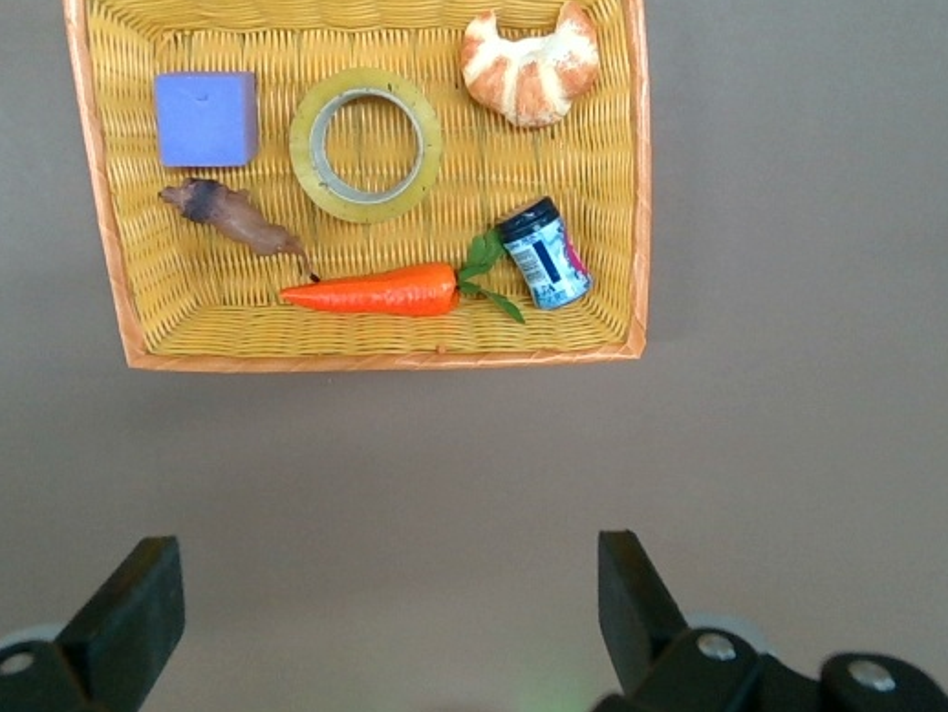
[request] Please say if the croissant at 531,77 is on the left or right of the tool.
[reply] Easy: right.
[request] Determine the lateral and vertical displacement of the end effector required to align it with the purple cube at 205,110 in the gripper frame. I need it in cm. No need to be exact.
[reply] Move 15 cm to the left and 14 cm up.
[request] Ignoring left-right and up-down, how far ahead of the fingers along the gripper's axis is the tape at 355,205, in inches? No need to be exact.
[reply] Roughly 15 in ahead of the tips.
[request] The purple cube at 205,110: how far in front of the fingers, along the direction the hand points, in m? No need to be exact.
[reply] 0.35 m from the fingertips.
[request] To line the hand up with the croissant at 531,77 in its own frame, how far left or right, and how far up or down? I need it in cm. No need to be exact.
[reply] To center the croissant at 531,77 on the tool axis, the gripper moves 8 cm to the right and 17 cm up.
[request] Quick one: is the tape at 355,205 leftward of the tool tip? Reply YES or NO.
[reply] YES
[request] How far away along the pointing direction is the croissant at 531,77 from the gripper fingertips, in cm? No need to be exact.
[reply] It's 36 cm.
